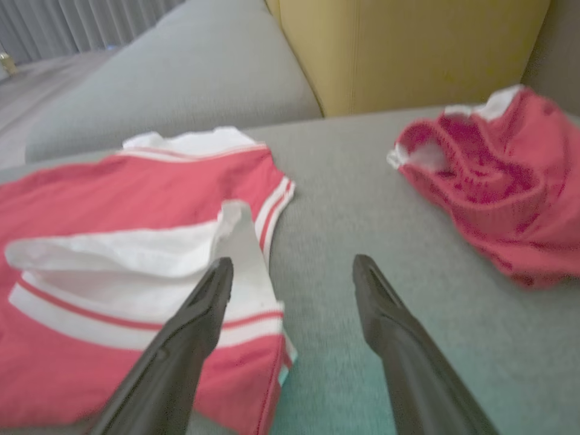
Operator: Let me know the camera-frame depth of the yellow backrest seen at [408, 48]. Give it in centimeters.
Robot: Along the camera's viewing axis, the yellow backrest seen at [408, 48] is 43.6 cm out.
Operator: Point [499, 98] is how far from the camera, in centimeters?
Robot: Point [499, 98] sits 22.4 cm from the camera.
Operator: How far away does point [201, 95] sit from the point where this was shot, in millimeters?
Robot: Relative to the camera, point [201, 95] sits at a depth of 546 mm.
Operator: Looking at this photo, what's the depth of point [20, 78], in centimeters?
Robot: From the lens, point [20, 78] is about 260.3 cm away.
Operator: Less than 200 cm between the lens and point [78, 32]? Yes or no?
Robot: No
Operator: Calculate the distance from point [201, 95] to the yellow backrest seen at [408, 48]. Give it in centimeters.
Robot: The yellow backrest seen at [408, 48] lies at a distance from point [201, 95] of about 34.4 cm.
